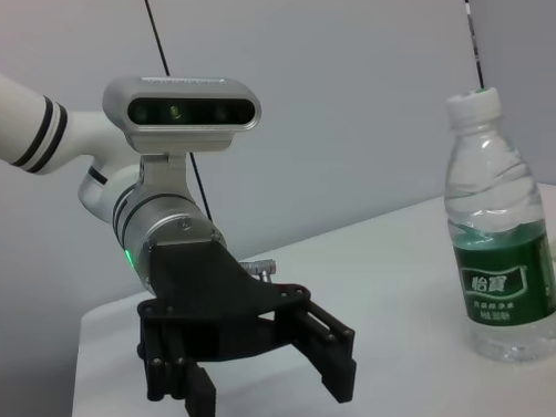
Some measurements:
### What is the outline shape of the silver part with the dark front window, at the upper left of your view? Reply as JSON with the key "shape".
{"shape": "rounded rectangle"}

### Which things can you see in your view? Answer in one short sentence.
I can see a white robot arm with a black gripper and a camera-like device, a clear bottle with a green label, a white table, and a grey wall behind.

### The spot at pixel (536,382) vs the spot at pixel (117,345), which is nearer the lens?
spot at pixel (536,382)

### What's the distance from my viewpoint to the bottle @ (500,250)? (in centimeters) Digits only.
42.6

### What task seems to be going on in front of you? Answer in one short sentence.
A robot arm is held over a white table, possibly about to reach for a bottle, though it isn't touching anything yet.

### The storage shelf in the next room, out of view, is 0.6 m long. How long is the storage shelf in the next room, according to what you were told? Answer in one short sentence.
The storage shelf is 0.6 m long.

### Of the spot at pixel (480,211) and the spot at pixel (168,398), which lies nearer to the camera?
spot at pixel (480,211)

